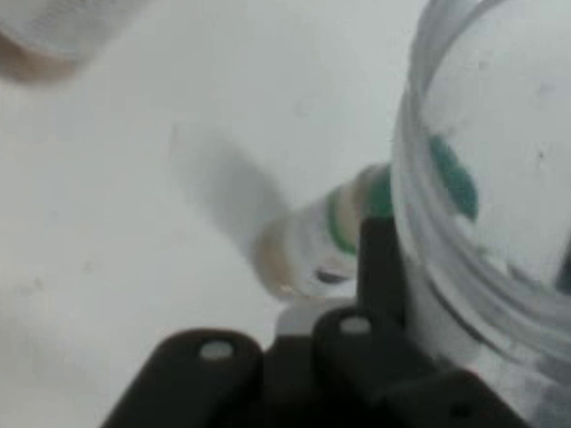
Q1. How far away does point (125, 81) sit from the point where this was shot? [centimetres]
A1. It's roughly 50cm from the lens.

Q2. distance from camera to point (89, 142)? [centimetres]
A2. It's roughly 48cm from the lens.

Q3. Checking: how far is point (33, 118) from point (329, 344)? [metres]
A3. Estimated: 0.35m.

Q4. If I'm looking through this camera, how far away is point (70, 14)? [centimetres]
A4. Looks like 42cm.

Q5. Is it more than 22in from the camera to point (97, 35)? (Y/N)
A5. N

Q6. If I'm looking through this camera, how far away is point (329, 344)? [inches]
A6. The camera is 6in from point (329, 344).

